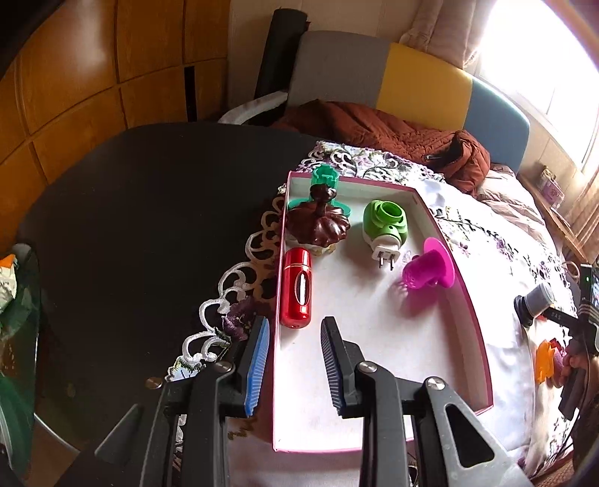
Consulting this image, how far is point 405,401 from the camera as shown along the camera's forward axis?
62mm

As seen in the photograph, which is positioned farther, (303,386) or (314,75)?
(314,75)

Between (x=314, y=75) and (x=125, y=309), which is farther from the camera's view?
(x=314, y=75)

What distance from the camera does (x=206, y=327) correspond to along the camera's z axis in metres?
0.18

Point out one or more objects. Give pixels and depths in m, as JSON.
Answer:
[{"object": "magenta strainer", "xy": [431, 270], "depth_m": 0.197}, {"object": "brown fluted lid", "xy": [318, 223], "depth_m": 0.215}, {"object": "pink-rimmed tray", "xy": [476, 326], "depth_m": 0.163}, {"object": "red metal cylinder", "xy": [297, 287], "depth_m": 0.186}]

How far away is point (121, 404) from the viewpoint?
12.4 centimetres

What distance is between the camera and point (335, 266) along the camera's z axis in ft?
0.75

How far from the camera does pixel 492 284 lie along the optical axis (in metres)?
0.24

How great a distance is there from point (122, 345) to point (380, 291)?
10.01 inches

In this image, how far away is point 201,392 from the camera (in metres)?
0.06

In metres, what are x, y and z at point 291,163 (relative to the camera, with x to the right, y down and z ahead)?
(-0.004, -0.162, 0.360)

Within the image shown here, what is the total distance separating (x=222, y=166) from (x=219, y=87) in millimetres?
1102

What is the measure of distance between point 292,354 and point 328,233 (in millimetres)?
113

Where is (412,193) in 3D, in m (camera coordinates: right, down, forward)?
(0.172, -0.099, 0.294)

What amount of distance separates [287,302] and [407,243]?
175 millimetres

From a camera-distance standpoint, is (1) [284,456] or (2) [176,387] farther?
(1) [284,456]

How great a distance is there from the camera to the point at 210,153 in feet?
1.22

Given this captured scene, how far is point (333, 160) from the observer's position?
360 millimetres
